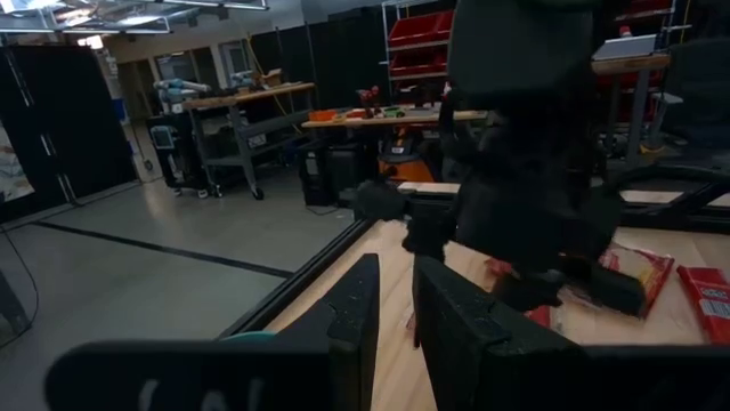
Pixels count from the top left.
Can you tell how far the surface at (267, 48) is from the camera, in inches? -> approx. 183.1 in
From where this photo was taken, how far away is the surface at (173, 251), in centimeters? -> approx. 291.8 cm
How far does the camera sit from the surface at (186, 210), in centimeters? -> approx. 378.7 cm
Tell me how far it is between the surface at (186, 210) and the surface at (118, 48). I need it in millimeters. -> approx. 2974 mm
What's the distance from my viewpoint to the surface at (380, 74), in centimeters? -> approx. 402.8 cm
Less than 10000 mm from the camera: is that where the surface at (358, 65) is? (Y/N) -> Y
